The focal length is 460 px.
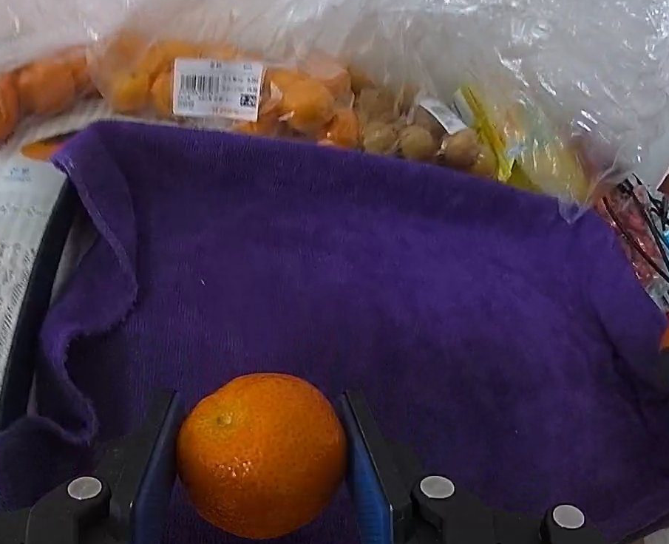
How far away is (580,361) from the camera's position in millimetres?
232

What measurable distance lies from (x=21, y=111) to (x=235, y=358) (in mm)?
207

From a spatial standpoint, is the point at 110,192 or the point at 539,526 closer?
the point at 539,526

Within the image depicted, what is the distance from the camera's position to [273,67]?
248 millimetres

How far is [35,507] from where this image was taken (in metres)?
0.058

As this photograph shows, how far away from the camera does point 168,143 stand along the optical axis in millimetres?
197

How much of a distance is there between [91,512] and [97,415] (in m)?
0.078

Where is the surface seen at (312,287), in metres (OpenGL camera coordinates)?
(-0.010, -0.007, -0.203)

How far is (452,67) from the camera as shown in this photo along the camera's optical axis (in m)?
0.267

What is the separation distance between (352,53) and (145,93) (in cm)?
13.0

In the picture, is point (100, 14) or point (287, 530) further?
point (100, 14)

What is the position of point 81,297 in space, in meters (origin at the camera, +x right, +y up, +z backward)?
(-0.090, -0.009, -0.144)

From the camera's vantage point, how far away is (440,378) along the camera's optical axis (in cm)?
19.2

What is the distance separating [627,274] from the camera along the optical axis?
0.257 metres

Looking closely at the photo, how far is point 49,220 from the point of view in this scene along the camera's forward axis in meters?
0.142

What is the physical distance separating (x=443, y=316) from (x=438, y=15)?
164 millimetres

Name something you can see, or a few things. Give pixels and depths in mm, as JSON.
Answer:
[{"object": "dark-rimmed tray", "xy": [31, 335], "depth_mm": 117}, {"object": "purple terry towel", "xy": [378, 290], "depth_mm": 215}]

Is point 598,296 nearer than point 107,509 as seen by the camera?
No
